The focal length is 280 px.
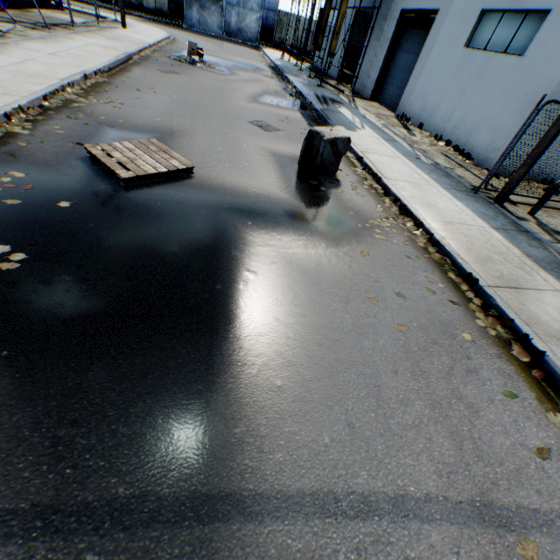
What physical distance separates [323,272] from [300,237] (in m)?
0.82

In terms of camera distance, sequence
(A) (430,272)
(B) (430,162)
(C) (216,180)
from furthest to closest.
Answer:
(B) (430,162) > (C) (216,180) > (A) (430,272)

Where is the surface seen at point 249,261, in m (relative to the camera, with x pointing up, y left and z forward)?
(0.25, 0.40, 3.70)

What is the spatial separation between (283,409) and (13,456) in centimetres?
182

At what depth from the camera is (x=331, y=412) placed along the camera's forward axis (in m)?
2.42

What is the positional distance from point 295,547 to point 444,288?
371 centimetres

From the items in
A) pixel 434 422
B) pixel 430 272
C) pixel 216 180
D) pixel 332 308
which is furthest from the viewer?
pixel 216 180

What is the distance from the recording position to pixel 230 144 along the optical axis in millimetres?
6785

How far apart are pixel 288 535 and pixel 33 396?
6.64 feet

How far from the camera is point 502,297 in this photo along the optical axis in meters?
3.94

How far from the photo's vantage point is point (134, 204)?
4105mm

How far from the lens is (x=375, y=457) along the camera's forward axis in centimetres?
223

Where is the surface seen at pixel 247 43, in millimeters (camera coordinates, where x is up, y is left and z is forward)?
(27499, 3812, 32531)

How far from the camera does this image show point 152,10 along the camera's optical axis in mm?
29719

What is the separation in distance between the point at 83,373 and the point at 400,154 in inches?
377

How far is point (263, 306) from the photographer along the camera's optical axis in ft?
10.4

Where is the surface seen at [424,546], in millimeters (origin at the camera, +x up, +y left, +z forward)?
(-1786, -971, 1877)

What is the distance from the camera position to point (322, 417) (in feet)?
7.77

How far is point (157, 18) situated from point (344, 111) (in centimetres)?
3159

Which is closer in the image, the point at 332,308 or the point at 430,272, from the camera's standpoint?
the point at 332,308

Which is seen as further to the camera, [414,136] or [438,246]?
[414,136]

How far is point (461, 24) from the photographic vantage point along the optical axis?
10.5 meters

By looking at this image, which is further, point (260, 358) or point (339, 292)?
point (339, 292)
